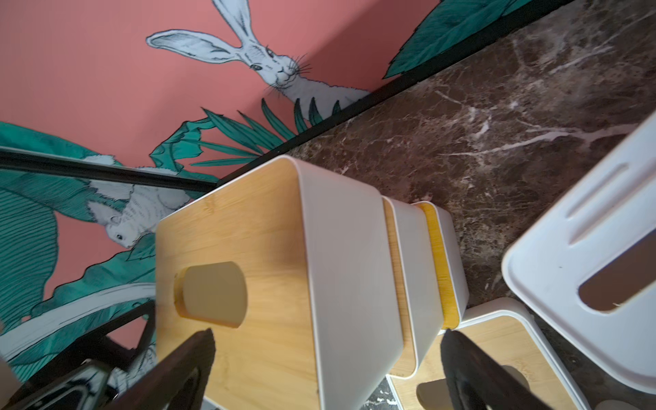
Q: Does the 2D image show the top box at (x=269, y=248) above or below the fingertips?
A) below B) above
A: B
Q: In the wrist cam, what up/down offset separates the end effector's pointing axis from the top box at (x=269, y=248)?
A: up by 19 millimetres
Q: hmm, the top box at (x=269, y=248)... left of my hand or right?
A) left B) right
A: A
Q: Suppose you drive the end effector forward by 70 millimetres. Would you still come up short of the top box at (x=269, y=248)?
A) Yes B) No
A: B
